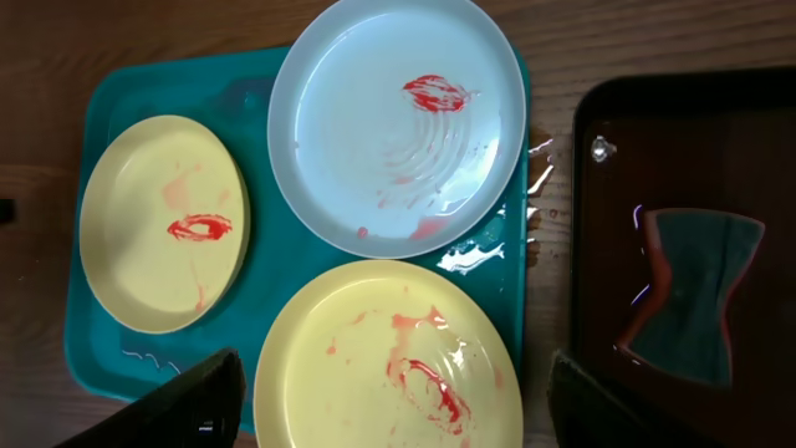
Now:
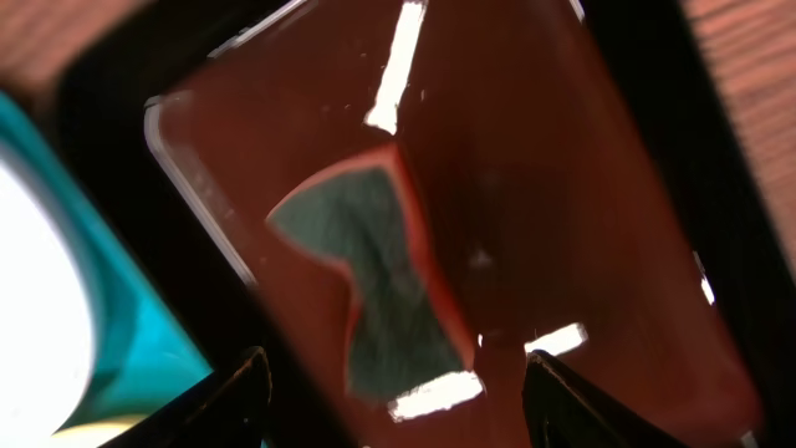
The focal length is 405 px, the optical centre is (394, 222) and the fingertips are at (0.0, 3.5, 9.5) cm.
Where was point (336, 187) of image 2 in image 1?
[723, 222]
